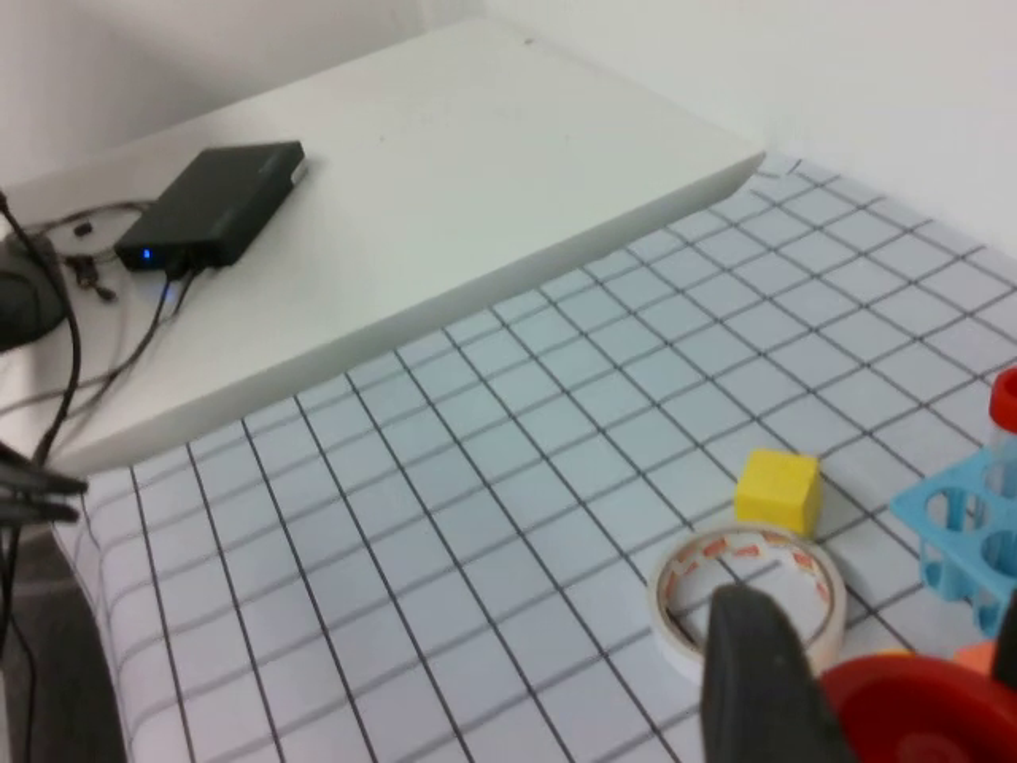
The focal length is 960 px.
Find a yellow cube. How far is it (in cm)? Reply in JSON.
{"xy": [779, 491], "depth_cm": 47.2}
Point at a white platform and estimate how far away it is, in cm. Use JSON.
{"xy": [482, 166], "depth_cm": 93.5}
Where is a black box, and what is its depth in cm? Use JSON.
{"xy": [207, 218], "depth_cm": 91.1}
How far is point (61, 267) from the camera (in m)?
0.957
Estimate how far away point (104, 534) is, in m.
0.594
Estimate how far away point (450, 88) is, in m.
1.123
